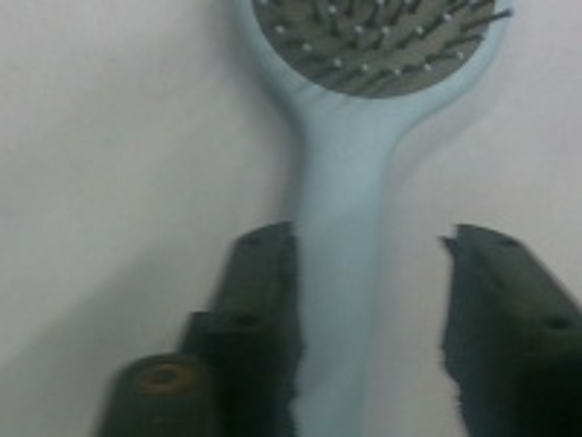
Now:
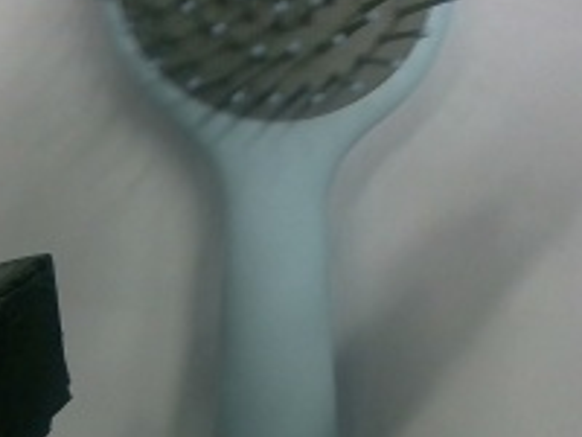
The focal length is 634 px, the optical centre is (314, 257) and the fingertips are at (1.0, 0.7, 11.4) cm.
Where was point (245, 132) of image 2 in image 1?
[332, 101]
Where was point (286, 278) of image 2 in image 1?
[346, 217]
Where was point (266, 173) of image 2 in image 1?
[343, 136]
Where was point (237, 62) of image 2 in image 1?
[335, 45]
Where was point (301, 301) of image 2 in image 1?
[358, 229]
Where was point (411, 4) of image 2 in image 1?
[473, 21]
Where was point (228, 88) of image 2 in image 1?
[324, 65]
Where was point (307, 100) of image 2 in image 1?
[384, 82]
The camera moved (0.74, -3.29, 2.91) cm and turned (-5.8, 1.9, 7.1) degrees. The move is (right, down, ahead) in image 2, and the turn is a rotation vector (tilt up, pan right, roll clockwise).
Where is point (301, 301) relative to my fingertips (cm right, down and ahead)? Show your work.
Same point in image 1: (358, 229)
Lens distortion: small
Corrected for the turn = (358, 229) rotated by (5.8, -1.9, -7.1) degrees = (329, 160)
Disparity in y = 160 - 301 = -141 px
Pixels from centre = 160 - 257 = -97 px
Depth = (focal length * move down - pixels from centre * move ahead) / disparity = (634 * (-3.29) - (-97) * 2.91) / (-141) = (-2085.86 - (-282.27)) / (-141) = -1803.59 / (-141) = 12.8 cm
Right of the camera = (x - centre x) * depth / focal length = (301 - 314) * 12.8 / 634 = -0.3 cm
Down from the camera = (y - centre y) * depth / focal length = (301 - 257) * 12.8 / 634 = 0.9 cm
From the fingertips = (right, down, depth) - fingertips = (-0.3, 0.9, 12.8) - (1.0, 0.7, 11.4) = (-1.3, 0.2, 1.4) cm
Between the fingers? maybe
